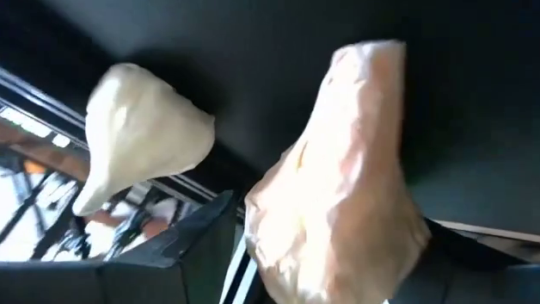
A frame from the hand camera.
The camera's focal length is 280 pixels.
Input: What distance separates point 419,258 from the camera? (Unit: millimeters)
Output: 65 mm
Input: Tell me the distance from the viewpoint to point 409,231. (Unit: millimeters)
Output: 63 mm
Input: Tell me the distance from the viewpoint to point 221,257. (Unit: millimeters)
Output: 83 mm
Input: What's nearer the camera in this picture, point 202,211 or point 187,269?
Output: Point 187,269
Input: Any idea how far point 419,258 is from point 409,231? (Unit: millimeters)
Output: 8 mm
